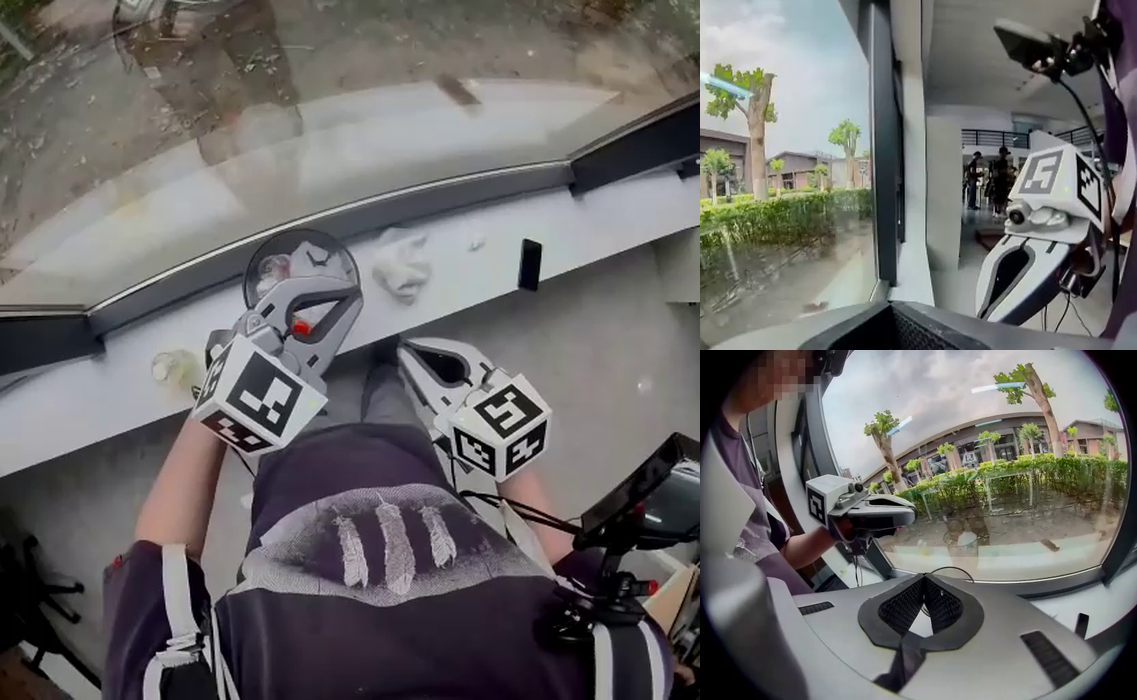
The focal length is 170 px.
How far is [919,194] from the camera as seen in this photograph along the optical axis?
1792 millimetres

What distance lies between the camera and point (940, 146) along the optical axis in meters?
1.838

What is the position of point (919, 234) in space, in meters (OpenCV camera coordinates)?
(0.030, 0.622, 1.775)

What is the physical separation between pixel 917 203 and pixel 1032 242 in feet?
5.421

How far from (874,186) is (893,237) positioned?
32.1 centimetres

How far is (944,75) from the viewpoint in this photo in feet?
8.713

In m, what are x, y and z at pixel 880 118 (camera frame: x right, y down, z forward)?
(-0.204, -0.315, 0.961)

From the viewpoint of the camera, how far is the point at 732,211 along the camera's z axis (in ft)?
0.827

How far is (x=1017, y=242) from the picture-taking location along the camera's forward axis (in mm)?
172

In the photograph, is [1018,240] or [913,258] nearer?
[1018,240]

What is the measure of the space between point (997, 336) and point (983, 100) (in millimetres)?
3460

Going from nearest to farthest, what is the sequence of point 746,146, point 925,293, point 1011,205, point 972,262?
point 1011,205 < point 746,146 < point 925,293 < point 972,262

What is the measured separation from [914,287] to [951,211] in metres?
0.998

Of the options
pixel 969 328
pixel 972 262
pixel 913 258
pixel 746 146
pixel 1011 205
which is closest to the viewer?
pixel 969 328

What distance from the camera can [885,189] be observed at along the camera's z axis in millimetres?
951

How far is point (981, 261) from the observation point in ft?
6.418

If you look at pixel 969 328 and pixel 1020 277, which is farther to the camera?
pixel 1020 277

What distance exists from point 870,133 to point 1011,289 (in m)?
0.959

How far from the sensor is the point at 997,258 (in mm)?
174

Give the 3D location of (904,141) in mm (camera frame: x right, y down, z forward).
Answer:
(-142, -339, 1819)

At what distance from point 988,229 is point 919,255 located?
5.855ft

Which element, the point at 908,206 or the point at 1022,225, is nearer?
the point at 1022,225

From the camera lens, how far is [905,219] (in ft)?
5.834
